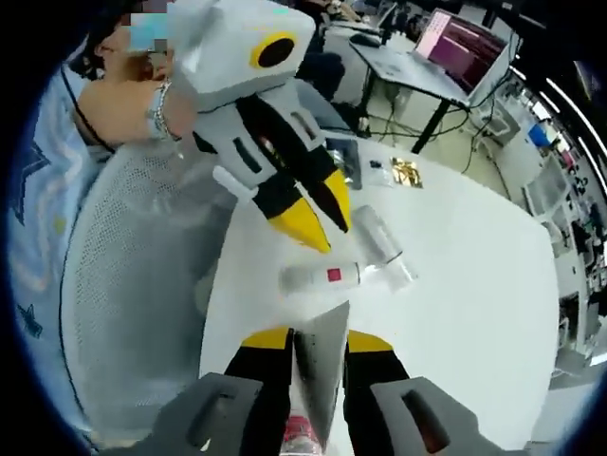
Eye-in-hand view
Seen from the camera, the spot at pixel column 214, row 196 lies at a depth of 26.7 cm.
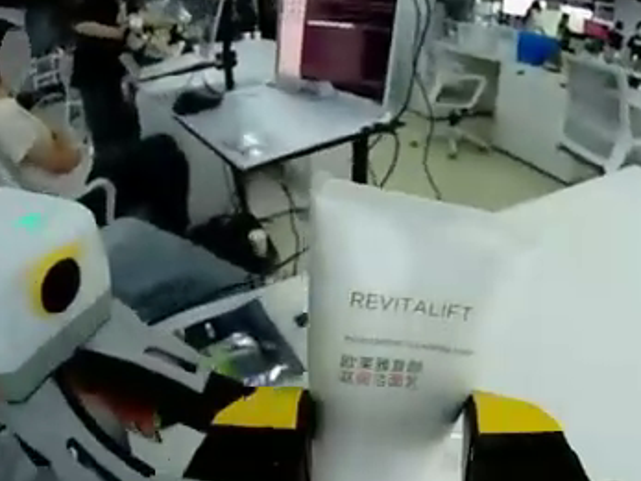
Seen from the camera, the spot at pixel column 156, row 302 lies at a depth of 67.2 cm.
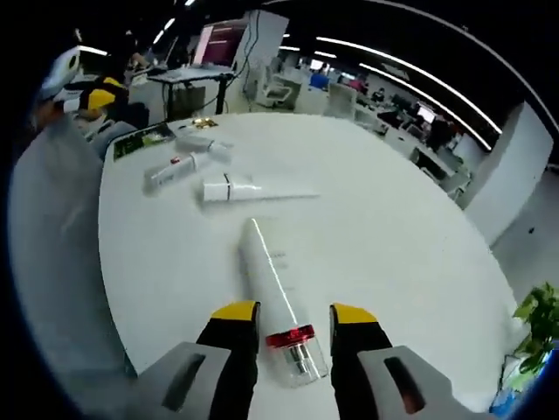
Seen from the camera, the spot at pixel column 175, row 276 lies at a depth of 15.6 cm.
